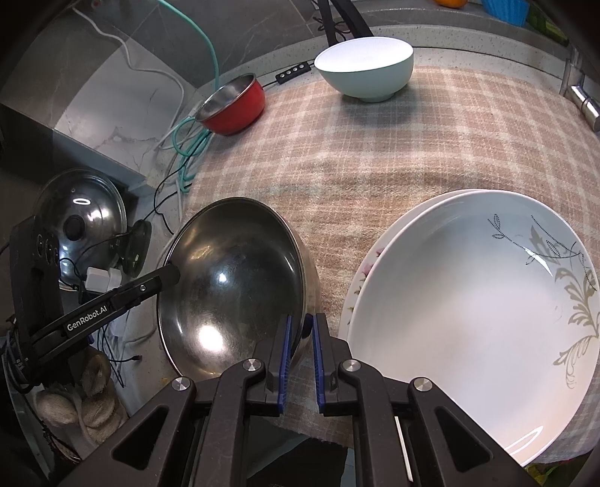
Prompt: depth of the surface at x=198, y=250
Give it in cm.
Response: 18.7 cm.

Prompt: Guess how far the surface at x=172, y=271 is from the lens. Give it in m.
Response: 0.180 m.

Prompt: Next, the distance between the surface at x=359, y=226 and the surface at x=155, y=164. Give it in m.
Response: 0.483 m.

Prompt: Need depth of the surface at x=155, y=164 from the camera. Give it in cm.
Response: 41.8 cm.

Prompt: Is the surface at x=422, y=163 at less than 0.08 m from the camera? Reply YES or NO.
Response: NO.

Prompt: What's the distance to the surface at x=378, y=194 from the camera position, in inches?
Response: 7.3 in.

